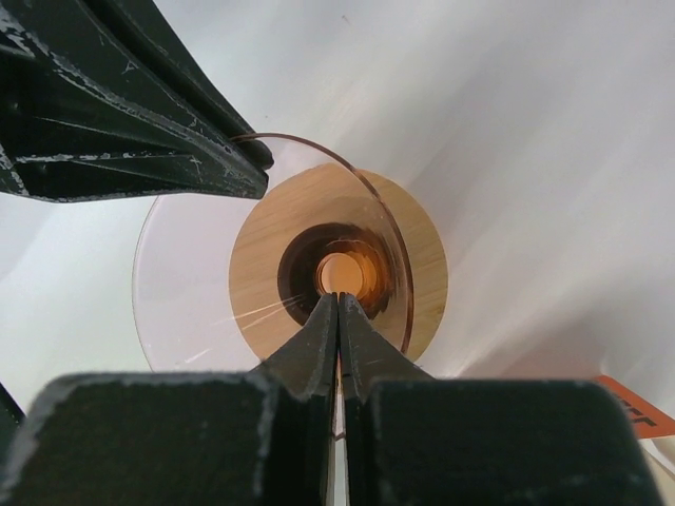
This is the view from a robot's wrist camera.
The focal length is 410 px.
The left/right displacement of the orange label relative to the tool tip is 0.154 m to the right.
